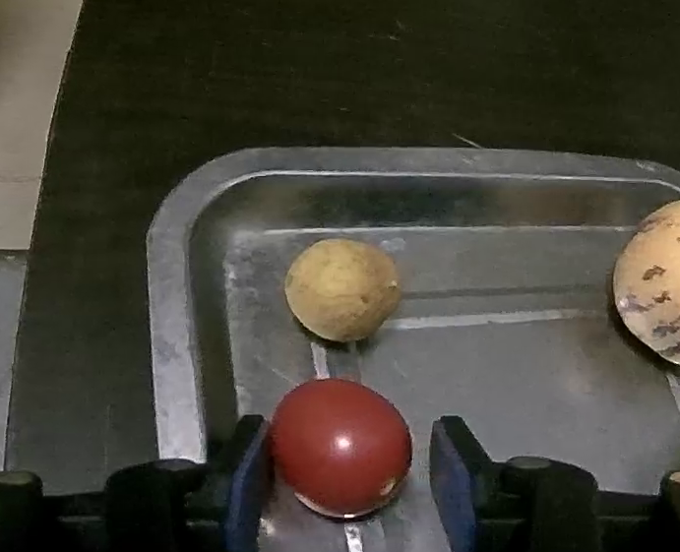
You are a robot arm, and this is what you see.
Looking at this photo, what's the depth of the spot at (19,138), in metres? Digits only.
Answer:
1.141
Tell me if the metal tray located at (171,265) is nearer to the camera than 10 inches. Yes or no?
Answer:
Yes
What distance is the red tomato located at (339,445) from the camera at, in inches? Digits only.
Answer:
5.9
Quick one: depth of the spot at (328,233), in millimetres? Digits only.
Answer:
217
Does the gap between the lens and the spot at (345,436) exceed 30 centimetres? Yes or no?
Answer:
No
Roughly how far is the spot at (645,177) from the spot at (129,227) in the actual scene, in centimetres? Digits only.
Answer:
17.4
